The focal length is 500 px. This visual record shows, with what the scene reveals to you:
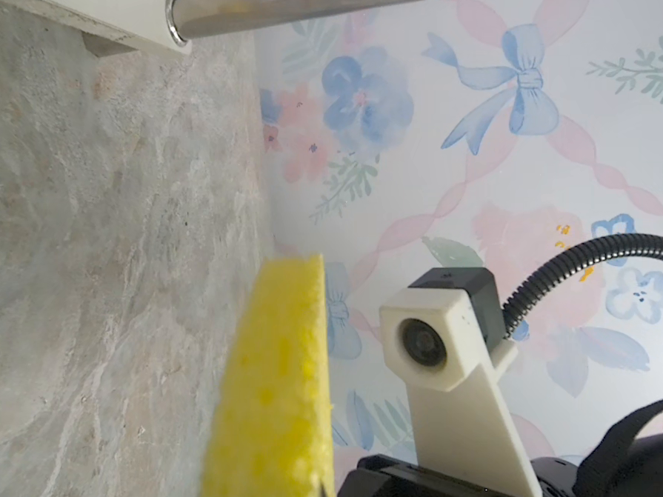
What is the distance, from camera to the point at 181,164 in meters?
0.445

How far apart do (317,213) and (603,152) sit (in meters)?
0.398

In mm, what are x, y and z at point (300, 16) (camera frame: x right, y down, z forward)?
(-20, -134, 295)

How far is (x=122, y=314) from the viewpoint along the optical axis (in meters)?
0.348

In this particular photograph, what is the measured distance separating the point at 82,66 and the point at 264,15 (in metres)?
0.128

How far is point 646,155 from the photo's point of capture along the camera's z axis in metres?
0.690

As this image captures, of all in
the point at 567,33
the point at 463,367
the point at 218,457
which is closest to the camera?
the point at 218,457

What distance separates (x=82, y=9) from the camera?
212 millimetres

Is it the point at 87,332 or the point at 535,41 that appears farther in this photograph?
the point at 535,41

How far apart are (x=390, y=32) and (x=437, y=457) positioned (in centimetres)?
62.6

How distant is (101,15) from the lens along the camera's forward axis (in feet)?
0.744

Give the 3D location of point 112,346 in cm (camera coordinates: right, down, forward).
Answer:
(-15.3, 6.3, 33.7)

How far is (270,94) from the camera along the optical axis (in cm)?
76.7

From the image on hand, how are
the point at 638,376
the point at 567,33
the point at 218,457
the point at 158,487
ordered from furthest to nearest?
the point at 638,376, the point at 567,33, the point at 158,487, the point at 218,457

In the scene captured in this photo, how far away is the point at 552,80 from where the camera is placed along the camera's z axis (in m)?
0.697

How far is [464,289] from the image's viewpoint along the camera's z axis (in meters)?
0.205

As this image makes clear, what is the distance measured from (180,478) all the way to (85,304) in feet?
0.613

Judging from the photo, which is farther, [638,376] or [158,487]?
[638,376]

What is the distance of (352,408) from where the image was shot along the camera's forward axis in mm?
821

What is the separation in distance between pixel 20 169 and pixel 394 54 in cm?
58.9

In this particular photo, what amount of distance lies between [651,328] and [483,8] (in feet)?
1.498

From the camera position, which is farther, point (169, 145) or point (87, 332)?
point (169, 145)

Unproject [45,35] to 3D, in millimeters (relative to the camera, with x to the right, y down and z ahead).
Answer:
(-175, -121, 274)
